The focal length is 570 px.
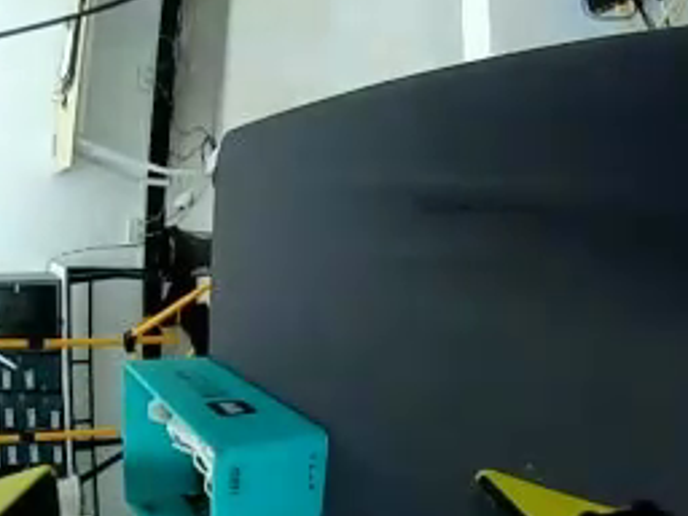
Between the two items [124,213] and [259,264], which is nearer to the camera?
[259,264]

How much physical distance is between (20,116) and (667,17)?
3194mm

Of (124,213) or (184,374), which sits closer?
(184,374)

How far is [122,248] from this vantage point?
3.264 meters

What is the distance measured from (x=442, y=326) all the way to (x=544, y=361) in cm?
12.0

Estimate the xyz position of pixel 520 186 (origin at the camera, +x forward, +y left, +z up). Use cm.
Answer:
(46.1, -15.0, 6.0)

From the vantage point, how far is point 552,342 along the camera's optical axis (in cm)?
43.3

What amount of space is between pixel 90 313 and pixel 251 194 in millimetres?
2737

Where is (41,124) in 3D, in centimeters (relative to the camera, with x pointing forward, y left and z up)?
(292.2, 175.1, 80.6)

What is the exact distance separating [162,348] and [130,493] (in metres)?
2.195

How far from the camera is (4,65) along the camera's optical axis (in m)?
2.748

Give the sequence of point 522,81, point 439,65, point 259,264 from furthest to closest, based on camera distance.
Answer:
point 439,65 > point 259,264 > point 522,81

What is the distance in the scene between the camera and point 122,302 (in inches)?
129.46

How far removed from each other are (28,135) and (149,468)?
2683 mm

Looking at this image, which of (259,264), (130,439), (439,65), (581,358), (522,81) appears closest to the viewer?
(581,358)

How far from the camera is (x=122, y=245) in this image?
326.5 centimetres

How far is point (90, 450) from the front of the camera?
3151 mm

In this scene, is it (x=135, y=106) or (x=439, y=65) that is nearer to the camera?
(x=439, y=65)

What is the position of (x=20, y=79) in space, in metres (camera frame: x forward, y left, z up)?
(2.819, 1.868, 1.084)

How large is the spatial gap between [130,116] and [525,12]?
8.909ft

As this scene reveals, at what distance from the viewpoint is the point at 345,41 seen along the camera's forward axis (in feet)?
6.417

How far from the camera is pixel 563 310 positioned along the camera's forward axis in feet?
1.395

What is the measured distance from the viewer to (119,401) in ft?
10.636
